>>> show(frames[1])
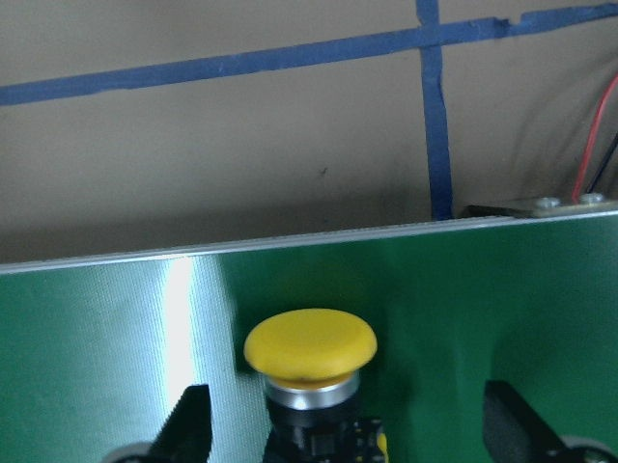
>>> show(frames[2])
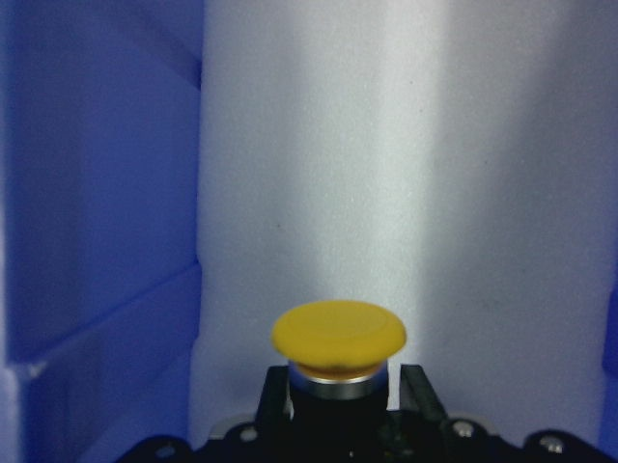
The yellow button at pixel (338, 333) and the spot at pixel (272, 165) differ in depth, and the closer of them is the yellow button at pixel (338, 333).
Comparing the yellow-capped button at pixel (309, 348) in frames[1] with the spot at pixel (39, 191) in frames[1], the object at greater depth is the spot at pixel (39, 191) in frames[1].
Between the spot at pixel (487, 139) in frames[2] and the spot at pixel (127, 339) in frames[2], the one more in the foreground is the spot at pixel (127, 339) in frames[2].
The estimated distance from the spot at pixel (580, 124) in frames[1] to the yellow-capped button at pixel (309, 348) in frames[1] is 170mm.
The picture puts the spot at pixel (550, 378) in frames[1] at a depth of 153mm.
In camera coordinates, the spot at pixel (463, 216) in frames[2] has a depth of 185mm.
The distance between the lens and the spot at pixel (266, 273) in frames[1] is 157mm.
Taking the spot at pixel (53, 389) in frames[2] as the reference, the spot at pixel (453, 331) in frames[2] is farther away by 93mm.
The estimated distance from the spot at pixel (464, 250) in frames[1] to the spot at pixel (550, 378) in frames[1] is 54mm.
